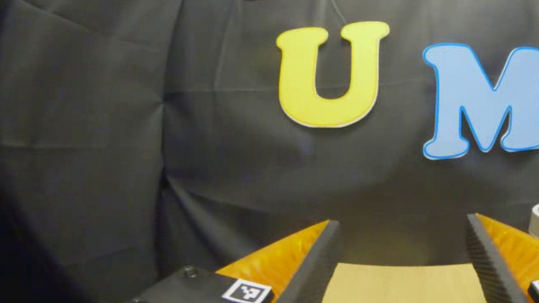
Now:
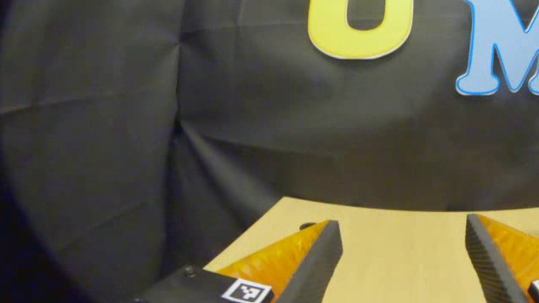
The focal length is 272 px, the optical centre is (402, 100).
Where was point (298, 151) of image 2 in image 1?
[277, 211]
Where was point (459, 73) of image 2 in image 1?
[426, 138]
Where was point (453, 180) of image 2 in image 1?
[429, 239]
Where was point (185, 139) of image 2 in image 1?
[172, 193]
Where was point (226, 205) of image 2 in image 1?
[212, 254]
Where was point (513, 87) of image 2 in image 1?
[483, 147]
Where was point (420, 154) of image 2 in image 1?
[393, 216]
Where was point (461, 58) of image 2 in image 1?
[427, 123]
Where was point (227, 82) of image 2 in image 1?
[208, 143]
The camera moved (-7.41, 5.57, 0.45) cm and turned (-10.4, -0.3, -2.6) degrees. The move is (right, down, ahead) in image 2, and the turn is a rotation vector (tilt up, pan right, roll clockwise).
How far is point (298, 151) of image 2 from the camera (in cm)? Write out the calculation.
Match in image 1: (277, 211)
Lens distortion: too large to triangulate
Estimated depth ≈ 67.7 cm
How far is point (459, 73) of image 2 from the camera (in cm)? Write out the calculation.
Match in image 1: (426, 138)
Lens distortion: too large to triangulate
Estimated depth ≈ 62.4 cm
